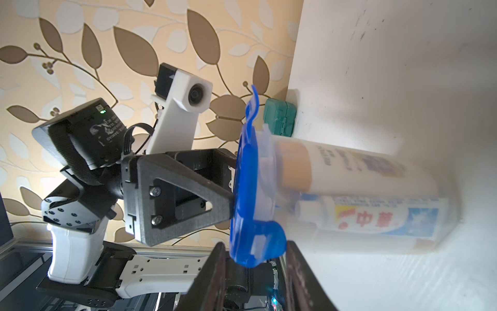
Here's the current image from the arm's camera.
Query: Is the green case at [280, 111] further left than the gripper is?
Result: no
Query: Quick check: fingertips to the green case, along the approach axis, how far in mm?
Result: 343 mm
